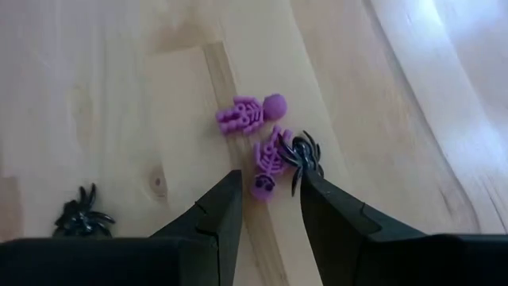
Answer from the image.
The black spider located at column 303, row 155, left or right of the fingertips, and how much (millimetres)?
13 millimeters to the right.
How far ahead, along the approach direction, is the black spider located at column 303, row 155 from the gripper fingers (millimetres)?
14 millimeters.
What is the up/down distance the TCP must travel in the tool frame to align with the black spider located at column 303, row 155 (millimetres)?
7 millimeters up.
